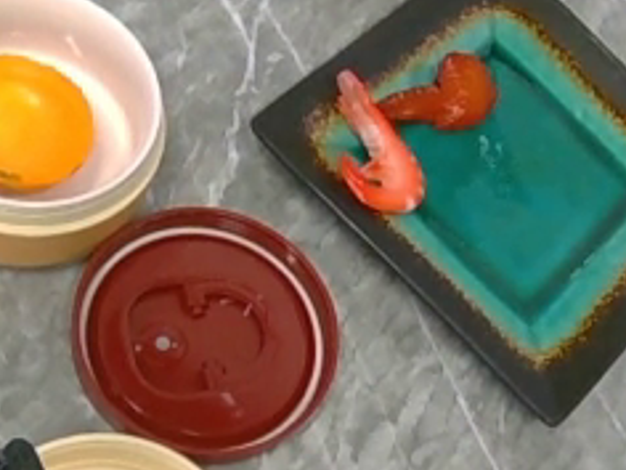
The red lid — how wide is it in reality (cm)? approximately 11.8 centimeters
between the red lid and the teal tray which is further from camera the teal tray
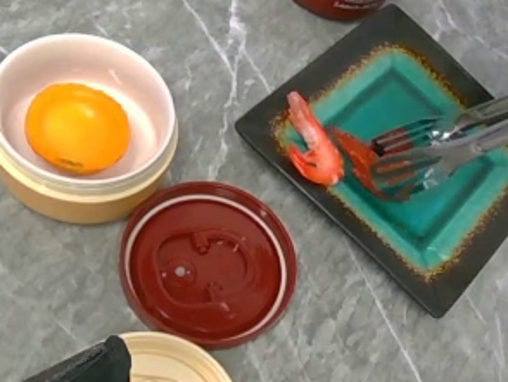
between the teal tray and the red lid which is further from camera the teal tray
